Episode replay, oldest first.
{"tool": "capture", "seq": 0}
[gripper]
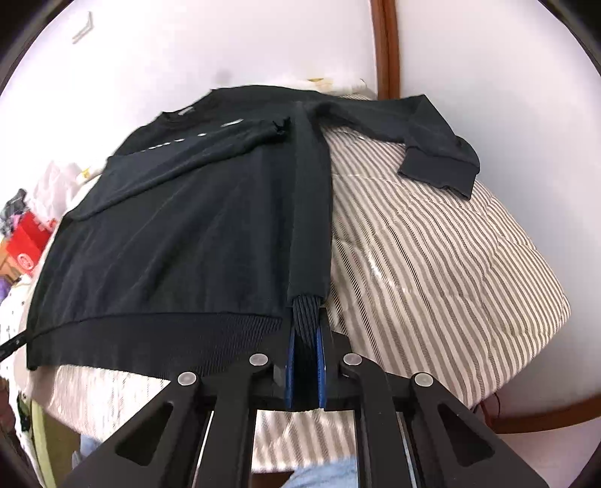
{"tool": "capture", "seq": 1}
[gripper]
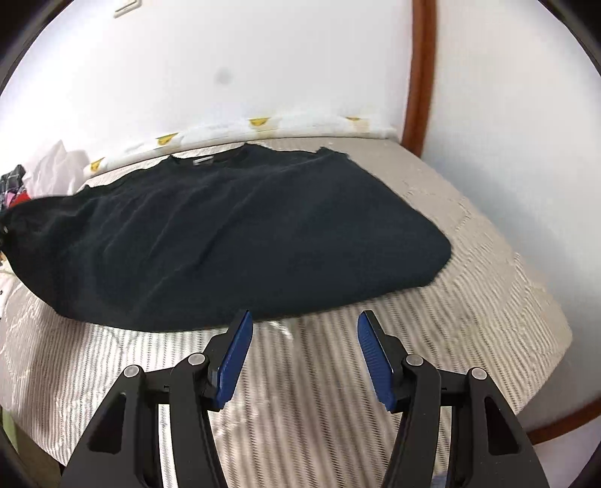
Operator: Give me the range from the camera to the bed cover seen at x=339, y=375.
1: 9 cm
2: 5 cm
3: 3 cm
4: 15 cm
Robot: 4
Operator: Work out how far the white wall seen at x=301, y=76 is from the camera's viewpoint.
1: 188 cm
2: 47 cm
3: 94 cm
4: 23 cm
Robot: 2
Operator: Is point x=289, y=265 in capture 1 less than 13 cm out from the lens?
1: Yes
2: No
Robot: 2
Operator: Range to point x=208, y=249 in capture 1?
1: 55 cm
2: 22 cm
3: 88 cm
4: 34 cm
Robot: 2
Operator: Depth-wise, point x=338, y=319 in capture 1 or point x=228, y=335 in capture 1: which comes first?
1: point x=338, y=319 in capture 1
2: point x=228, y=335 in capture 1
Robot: 2
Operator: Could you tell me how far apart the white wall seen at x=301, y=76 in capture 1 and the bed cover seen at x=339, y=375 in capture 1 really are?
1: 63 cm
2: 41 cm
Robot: 1
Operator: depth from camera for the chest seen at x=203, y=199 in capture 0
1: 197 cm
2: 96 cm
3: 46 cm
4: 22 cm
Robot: 4
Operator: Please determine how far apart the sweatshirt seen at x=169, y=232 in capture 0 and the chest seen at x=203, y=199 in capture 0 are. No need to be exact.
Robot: 5 cm
